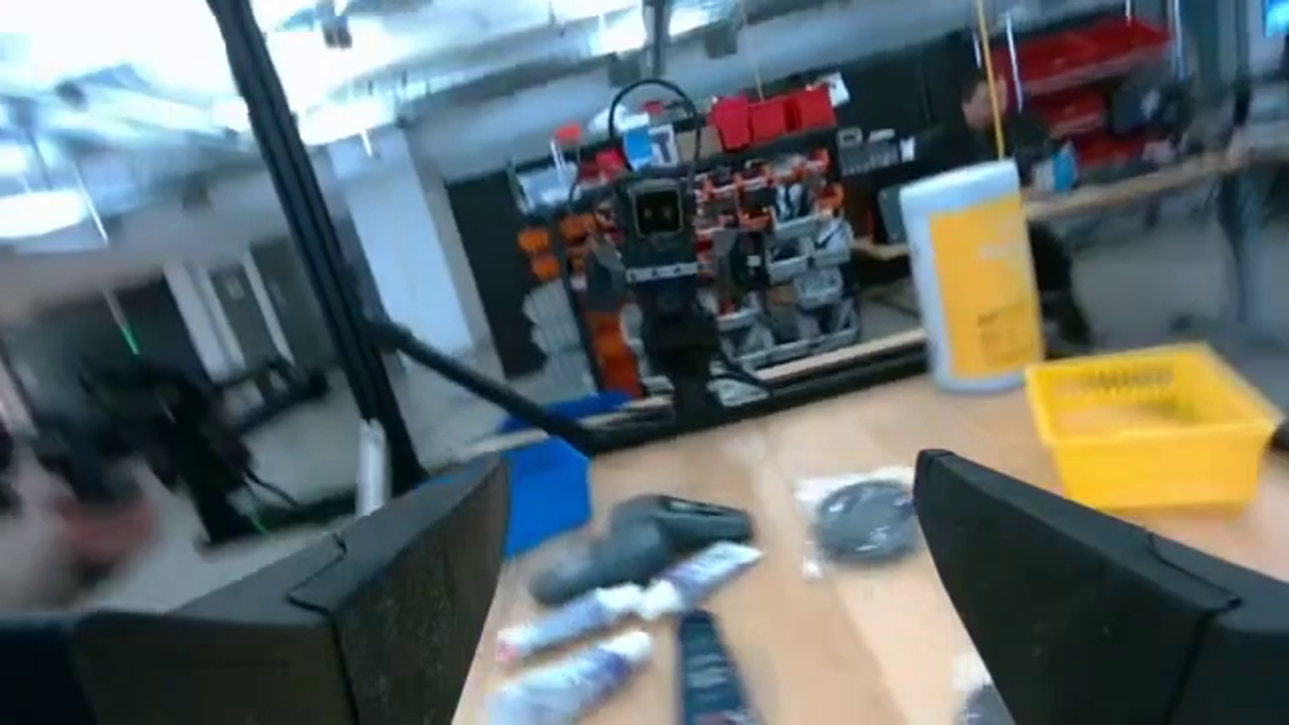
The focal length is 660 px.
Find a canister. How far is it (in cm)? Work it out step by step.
Position in the image: (977, 272)
Endpoints: (957, 171), (992, 389)
Size in pixels = sqrt((992 - 957)^2 + (389 - 171)^2) = 221 px
Physical size: about 21.4 cm
Depth = focal length * physical size / size in pixels = 660 * 21.4 / 221 = 63.9 cm
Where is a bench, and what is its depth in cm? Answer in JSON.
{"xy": [846, 607], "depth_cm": 40.5}
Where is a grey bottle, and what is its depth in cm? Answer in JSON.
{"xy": [649, 538], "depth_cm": 47.8}
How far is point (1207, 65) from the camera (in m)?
3.463
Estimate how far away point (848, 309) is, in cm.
217.6
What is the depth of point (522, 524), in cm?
59.0
